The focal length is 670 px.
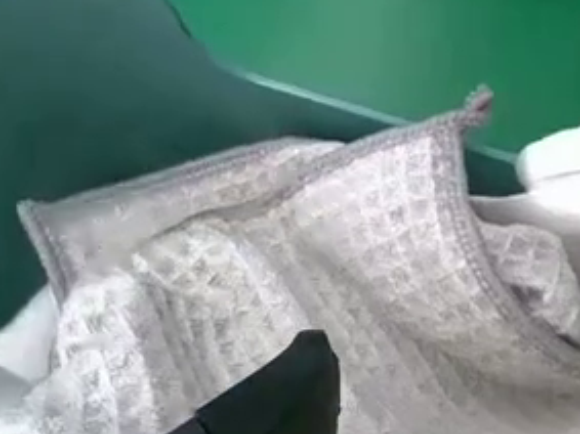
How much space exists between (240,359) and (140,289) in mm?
32

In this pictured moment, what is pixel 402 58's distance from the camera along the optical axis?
298 mm

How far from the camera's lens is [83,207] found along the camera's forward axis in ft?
0.704

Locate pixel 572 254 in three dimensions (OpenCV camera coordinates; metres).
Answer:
(0.081, 0.011, 0.180)

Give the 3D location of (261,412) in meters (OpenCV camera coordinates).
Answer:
(-0.003, 0.022, 0.076)

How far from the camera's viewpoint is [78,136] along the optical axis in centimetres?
22.1

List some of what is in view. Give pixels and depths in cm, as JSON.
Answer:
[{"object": "light grey waffle towel", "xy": [367, 326], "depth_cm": 16.9}]

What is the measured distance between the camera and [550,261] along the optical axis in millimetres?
161

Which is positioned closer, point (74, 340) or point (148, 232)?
point (74, 340)

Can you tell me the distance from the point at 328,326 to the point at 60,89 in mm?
106

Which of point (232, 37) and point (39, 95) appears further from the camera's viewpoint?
point (232, 37)

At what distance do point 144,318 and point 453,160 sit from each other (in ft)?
0.289

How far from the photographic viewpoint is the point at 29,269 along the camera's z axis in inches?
8.79

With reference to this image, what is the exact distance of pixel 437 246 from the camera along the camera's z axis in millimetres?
163

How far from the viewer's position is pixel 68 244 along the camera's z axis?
20.9 centimetres

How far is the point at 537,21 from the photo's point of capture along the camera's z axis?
298 mm

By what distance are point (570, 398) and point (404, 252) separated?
56 mm

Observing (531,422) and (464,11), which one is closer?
(531,422)
